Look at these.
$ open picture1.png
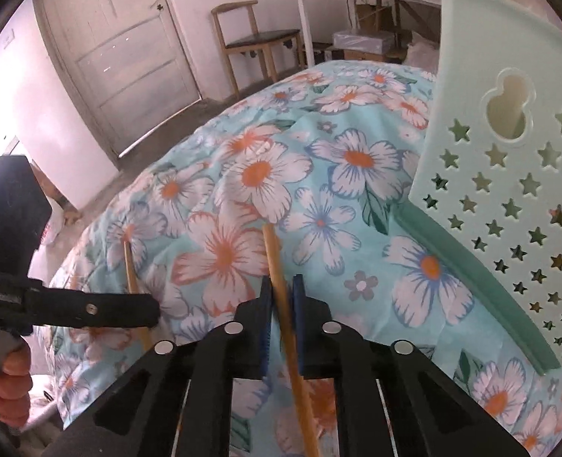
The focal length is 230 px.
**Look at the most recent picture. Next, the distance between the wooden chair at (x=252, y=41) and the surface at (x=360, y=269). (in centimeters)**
143.2 cm

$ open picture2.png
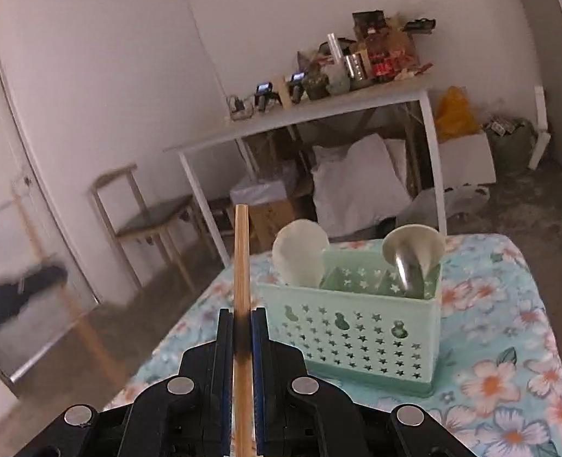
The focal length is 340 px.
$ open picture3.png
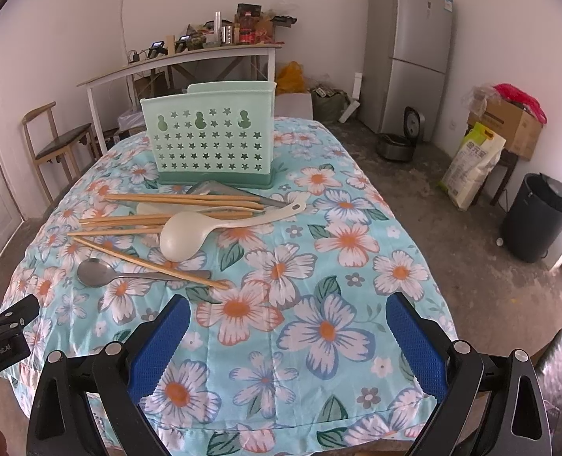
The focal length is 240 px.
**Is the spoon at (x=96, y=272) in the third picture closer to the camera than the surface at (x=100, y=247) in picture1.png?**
no

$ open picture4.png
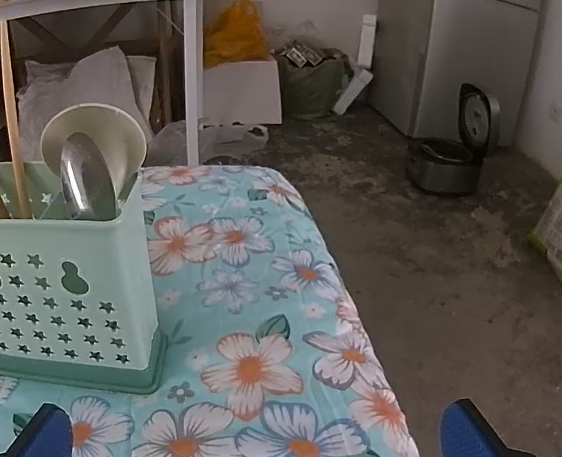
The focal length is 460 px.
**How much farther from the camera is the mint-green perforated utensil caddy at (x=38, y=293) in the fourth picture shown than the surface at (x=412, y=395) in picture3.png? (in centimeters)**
10.7 cm

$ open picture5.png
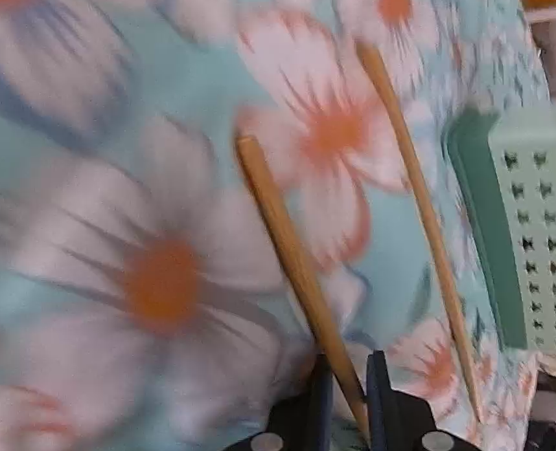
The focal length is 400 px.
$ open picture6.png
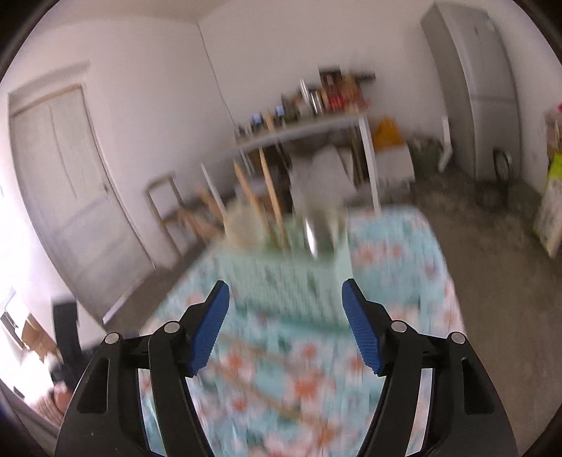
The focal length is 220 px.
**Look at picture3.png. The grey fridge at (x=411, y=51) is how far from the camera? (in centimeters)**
136.0 cm

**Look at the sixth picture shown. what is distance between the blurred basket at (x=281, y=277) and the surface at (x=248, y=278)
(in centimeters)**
6.8 cm

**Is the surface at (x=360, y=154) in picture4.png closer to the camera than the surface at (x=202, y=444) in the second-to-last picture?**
no

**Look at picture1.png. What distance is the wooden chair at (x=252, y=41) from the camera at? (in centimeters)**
100.2 cm

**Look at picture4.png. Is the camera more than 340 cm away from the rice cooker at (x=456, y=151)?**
no

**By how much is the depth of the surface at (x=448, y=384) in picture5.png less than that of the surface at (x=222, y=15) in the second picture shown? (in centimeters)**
212.7 cm

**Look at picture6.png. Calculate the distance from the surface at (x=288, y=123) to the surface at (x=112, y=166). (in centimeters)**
149.1 cm

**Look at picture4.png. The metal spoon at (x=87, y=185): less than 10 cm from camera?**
no

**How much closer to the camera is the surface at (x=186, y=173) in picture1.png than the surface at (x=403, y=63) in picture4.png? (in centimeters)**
185.6 cm

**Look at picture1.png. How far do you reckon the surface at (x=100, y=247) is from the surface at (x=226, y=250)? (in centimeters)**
13.3 cm

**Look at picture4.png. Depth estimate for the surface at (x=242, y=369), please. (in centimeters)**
30.3 cm

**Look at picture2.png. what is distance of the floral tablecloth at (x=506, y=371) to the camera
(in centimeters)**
26.5 cm

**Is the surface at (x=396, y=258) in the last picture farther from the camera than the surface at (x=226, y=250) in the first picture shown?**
yes

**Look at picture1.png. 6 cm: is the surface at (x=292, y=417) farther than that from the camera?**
yes

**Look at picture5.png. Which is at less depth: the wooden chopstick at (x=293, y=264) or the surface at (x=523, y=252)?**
the wooden chopstick at (x=293, y=264)

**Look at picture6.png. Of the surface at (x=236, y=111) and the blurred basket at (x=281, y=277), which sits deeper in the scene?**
the surface at (x=236, y=111)

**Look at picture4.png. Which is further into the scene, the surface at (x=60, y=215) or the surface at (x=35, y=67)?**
the surface at (x=35, y=67)

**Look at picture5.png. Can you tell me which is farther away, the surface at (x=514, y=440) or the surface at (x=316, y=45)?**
the surface at (x=514, y=440)

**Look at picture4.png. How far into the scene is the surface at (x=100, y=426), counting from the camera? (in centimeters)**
26.0 cm

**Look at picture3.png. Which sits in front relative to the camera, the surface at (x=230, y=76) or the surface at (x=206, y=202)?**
the surface at (x=206, y=202)

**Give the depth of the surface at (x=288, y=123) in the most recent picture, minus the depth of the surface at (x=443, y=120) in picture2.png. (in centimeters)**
-38.3 cm

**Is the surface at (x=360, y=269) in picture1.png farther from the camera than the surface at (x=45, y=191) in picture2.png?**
no

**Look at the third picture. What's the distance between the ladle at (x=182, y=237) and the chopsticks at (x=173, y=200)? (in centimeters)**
8.2 cm

